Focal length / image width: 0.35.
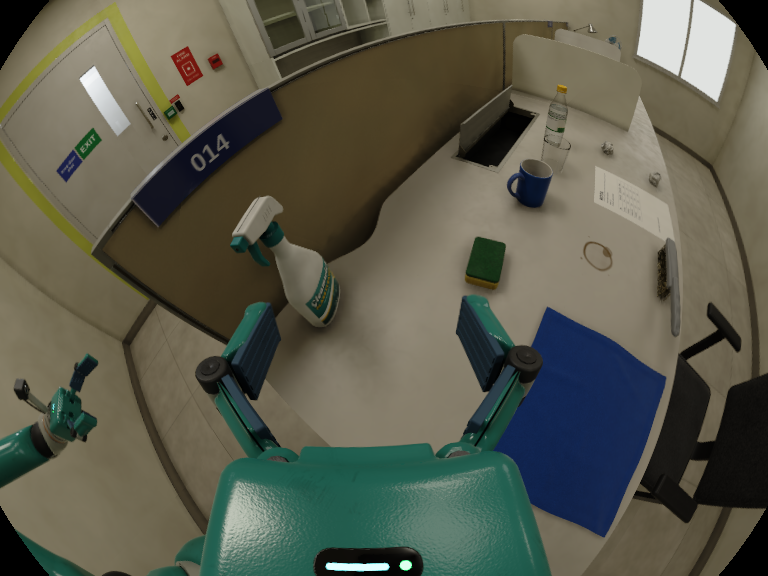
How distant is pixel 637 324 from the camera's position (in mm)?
362

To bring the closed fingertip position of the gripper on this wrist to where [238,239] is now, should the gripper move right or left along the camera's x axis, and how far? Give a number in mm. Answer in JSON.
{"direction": "left", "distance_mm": 161}

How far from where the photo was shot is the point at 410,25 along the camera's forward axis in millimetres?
1850

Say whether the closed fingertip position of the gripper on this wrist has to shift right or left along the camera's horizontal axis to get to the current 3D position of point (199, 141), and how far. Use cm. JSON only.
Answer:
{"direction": "left", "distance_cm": 25.1}

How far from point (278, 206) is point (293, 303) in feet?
0.520

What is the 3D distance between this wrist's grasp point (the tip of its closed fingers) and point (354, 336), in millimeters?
355

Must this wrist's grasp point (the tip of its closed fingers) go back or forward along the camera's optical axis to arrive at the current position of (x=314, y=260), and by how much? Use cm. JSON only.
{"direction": "forward", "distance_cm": 29.2}

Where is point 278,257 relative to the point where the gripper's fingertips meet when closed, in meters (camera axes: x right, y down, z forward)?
(-0.146, -0.060, 0.232)

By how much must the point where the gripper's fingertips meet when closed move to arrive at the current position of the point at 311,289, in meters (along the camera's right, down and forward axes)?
(-0.107, -0.013, 0.280)

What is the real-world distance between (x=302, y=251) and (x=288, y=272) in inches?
1.60

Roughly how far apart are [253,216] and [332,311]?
248mm

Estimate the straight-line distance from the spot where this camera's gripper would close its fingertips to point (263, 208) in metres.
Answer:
0.251

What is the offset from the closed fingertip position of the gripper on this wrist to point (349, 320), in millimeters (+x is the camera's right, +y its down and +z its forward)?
(-57, 46, 363)

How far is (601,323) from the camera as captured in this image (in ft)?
1.271

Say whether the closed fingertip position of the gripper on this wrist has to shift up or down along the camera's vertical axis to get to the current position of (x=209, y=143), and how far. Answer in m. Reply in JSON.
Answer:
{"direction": "up", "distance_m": 0.224}

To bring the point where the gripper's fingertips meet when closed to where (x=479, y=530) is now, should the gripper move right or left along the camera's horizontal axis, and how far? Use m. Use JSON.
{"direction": "right", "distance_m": 0.027}

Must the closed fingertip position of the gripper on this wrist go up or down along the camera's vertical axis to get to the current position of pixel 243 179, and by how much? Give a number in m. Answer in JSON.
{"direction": "up", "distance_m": 0.194}

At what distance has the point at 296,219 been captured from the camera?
0.507 m

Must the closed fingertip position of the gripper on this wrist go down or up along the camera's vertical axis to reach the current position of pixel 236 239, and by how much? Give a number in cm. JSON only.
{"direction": "up", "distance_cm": 7.3}

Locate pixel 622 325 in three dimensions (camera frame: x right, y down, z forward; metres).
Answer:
(0.470, 0.074, 0.372)
